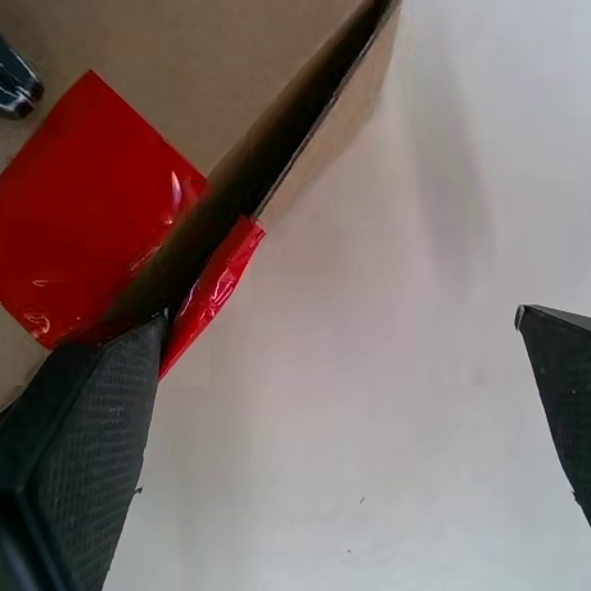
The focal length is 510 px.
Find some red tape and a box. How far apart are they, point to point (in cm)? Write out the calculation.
Red tape: at (77, 225), depth ≈ 9.4 cm
Box: at (180, 52), depth ≈ 9.5 cm
Gap across the image ≈ 3.8 cm
Depth gap = 9.5 − 9.4 = 0.1 cm
Total distance = √(gap across the image² + depth gap²) = √(3.8² + 0.1²) = 3.8 cm
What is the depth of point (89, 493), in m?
0.065
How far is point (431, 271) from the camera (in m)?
0.145
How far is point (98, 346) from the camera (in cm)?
7.3
